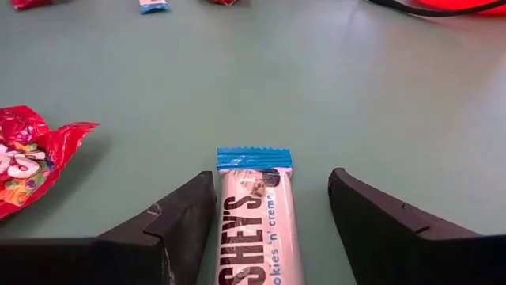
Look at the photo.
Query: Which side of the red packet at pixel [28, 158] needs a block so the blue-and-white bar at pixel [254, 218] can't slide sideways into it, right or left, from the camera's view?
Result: right
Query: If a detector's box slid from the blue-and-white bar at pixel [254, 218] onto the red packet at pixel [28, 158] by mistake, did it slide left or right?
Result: left
